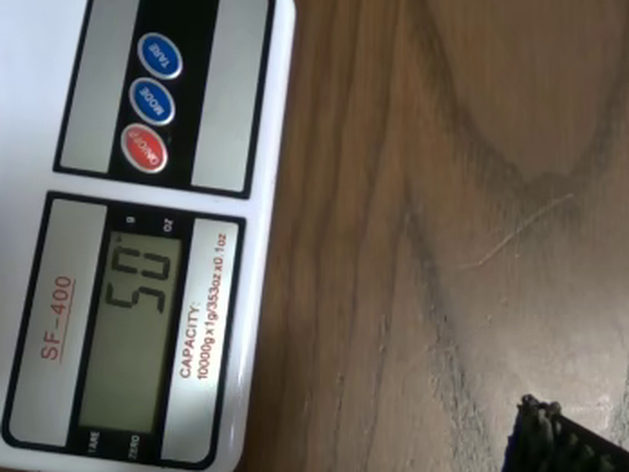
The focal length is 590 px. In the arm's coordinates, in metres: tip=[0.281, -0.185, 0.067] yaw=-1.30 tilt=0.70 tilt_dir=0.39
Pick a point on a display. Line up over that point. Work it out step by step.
Display: at (138, 283)
Going straight down, the gripper lands at: (257, 416)
Gap right in the picture: about -0.031 m
Gap up in the picture: about 0.035 m
Picture right, in the arm's axes = (cos(yaw), sin(yaw)) = (cos(-1.30), sin(-1.30)) = (0.267, -0.964)
Picture up, in the arm's axes = (-sin(yaw), cos(yaw)) = (0.964, 0.267)
Move = gap right * picture right + gap up * picture up = -0.031 * (0.267, -0.964) + 0.035 * (0.964, 0.267) = (0.025, 0.039) m
New position = tip + move = (0.281, -0.185) + (0.025, 0.039) = (0.306, -0.146) m
Length of the move = sqrt(0.025^2 + 0.039^2) = 0.046 m
Lined up before the move (within 0.02 m)? 0.046 >= 0.02, so no
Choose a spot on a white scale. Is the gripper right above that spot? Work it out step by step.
White scale: at (35, 295)
Going straight down, the gripper lands at: (257, 416)
Gap right in the picture: about -0.059 m
Gap up in the picture: about 0.031 m
Picture right, in the arm's axes = (cos(yaw), sin(yaw)) = (cos(-1.30), sin(-1.30)) = (0.267, -0.964)
Picture up, in the arm's axes = (-sin(yaw), cos(yaw)) = (0.964, 0.267)
Move = gap right * picture right + gap up * picture up = -0.059 * (0.267, -0.964) + 0.031 * (0.964, 0.267) = (0.014, 0.065) m
New position = tip + move = (0.281, -0.185) + (0.014, 0.065) = (0.295, -0.120) m
Length of the move = sqrt(0.014^2 + 0.065^2) = 0.066 m
Lined up (within 0.02 m)? 0.066 >= 0.02, so no
